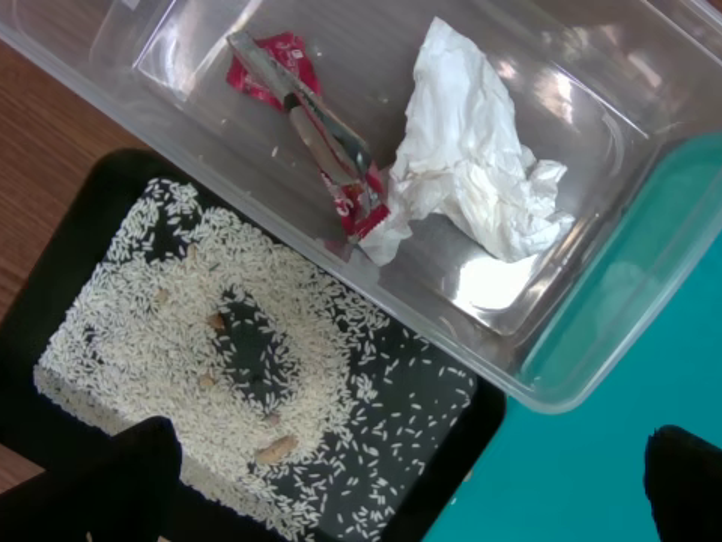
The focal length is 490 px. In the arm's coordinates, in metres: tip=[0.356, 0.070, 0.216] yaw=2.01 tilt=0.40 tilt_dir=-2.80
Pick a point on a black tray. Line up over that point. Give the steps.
Black tray: pixel (14, 414)
Spot straight below the gripper: (399, 306)
Error right in the picture ~ -0.232 m
Error up in the picture ~ -0.067 m
Picture right, in the arm's axes = (cos(yaw), sin(yaw)) = (cos(2.01), sin(2.01)) = (-0.425, 0.905)
Picture up, in the arm's axes = (-sin(yaw), cos(yaw)) = (-0.905, -0.425)
Move = error right * picture right + error up * picture up = -0.232 * (-0.425, 0.905) + (-0.067) * (-0.905, -0.425) = (0.159, -0.181) m
Target = tip + move = (0.356, 0.070) + (0.159, -0.181) = (0.515, -0.111) m
Distance to move = sqrt(0.159**2 + (-0.181)**2) = 0.241 m
Lined up before moving (within 0.02 m)? 0.241 >= 0.02, so no
